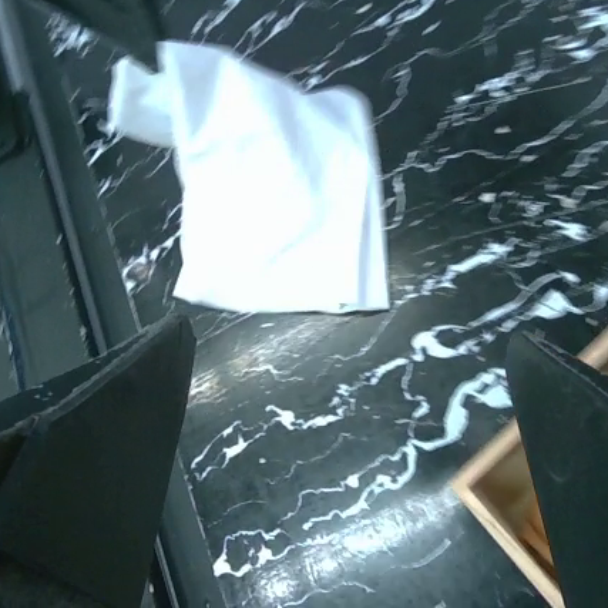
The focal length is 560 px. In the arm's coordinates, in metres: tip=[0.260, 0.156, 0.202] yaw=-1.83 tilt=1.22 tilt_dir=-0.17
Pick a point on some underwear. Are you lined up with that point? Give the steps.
Underwear: at (275, 188)
Spot straight below the gripper: (432, 409)
Gap right in the image ≈ -0.103 m
Gap up in the image ≈ 0.159 m
Image right, in the arm's axes = (cos(yaw), sin(yaw)) = (cos(-1.83), sin(-1.83)) = (-0.256, -0.967)
Image up, in the arm's axes = (-sin(yaw), cos(yaw)) = (0.967, -0.256)
Move = gap right · image right + gap up · image up = -0.103 · (-0.256, -0.967) + 0.159 · (0.967, -0.256) = (0.180, 0.059) m
New position = tip + move = (0.260, 0.156) + (0.180, 0.059) = (0.440, 0.215) m
Distance to move = √(0.180² + 0.059²) = 0.189 m
Lined up (within 0.02 m)? 0.189 ≥ 0.02, so no
